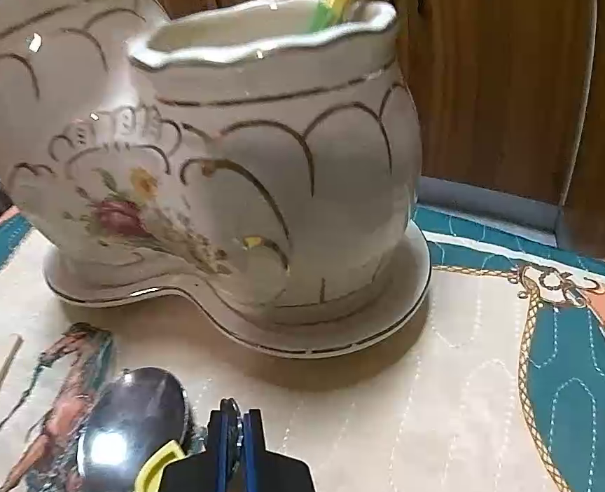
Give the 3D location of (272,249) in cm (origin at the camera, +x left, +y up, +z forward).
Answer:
(0.8, -0.1, 11.8)

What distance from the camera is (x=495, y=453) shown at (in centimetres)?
12.4

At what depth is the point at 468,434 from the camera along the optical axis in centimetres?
13.1

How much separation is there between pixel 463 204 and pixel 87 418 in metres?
1.069

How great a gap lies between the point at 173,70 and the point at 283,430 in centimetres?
11.7

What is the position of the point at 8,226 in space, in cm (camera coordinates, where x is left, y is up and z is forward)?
(20.9, 2.2, 26.0)

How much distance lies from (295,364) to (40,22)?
0.151 m

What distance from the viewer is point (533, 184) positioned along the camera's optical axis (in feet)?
3.118

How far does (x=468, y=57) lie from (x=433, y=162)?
0.286 metres

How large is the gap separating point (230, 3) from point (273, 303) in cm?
99.4

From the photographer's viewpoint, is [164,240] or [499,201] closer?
[164,240]

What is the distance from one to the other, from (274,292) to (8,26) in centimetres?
12.3

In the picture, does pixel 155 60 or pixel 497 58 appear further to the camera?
pixel 497 58

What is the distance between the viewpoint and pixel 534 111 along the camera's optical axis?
2.760 feet

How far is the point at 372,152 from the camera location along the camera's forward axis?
111 millimetres

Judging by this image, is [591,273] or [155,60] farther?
[591,273]

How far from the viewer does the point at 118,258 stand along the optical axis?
0.162m

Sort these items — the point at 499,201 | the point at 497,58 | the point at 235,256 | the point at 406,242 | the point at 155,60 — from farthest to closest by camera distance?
the point at 499,201 → the point at 497,58 → the point at 406,242 → the point at 235,256 → the point at 155,60

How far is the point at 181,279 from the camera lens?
0.555 feet

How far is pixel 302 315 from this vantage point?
14.6 cm

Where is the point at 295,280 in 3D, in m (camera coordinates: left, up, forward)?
(0.002, -0.010, 0.129)

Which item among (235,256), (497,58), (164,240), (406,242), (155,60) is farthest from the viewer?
(497,58)

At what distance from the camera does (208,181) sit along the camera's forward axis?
109mm
